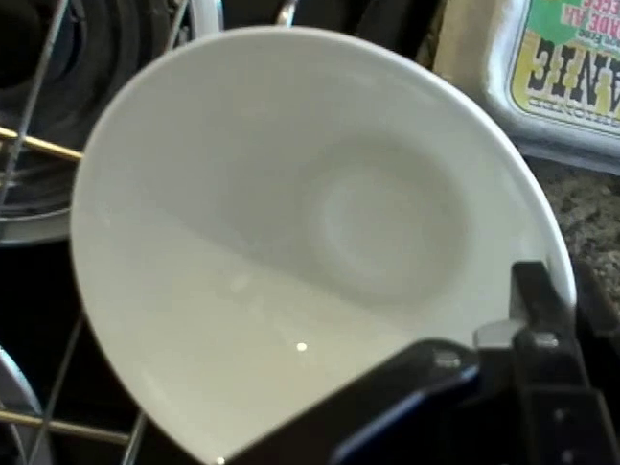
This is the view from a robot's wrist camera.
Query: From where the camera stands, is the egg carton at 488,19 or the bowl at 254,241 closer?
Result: The bowl
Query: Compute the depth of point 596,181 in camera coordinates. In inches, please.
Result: 14.9 inches
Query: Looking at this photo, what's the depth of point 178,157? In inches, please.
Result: 7.3 inches
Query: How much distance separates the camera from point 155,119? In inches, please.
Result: 7.0 inches
